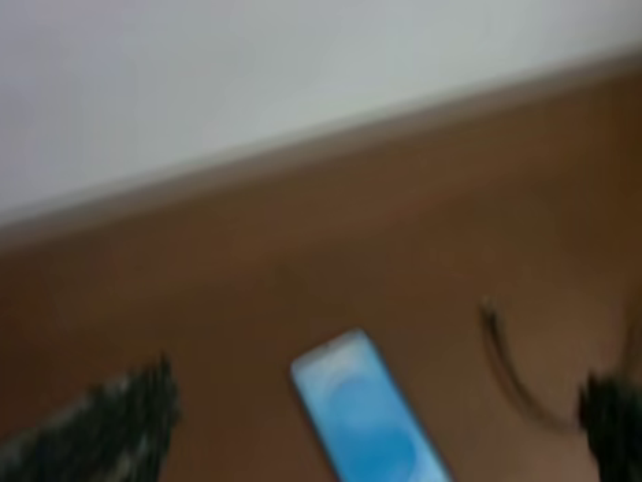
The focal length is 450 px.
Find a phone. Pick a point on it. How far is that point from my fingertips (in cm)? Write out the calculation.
Where the fingertips would meet: pixel (382, 393), depth ~ 9.5 cm
Phone: pixel (378, 447), depth ~ 36.6 cm
Forward = object depth - fingertip depth = 36.6 - 9.5 = 27.1 cm
Right of the fingertips ~ -0.6 cm
Down from the fingertips ~ 14.1 cm
Distance = sqrt(forward**2 + right**2 + down**2) = sqrt(27.1**2 + (-0.6)**2 + 14.1**2) = 30.6 cm
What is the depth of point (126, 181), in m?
0.482
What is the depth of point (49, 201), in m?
0.459
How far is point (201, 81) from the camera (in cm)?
43.5
